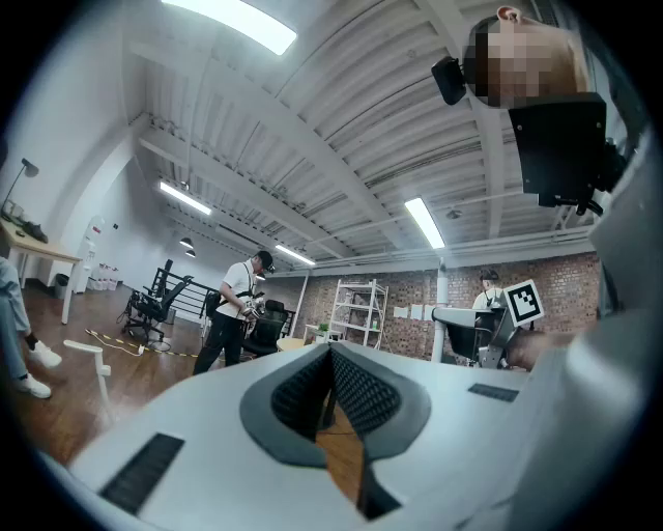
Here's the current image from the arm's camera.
[request] Is point (x=415, y=128) less than 2.9 metres out from the lens?
[reply] Yes
[request] Guess how far point (x=281, y=294) is from the lens. A rough figure will do.
[reply] 7.5 metres
[request] Hey, which is nearer the camera, point (x=386, y=192) or point (x=388, y=157)?
[reply] Point (x=388, y=157)
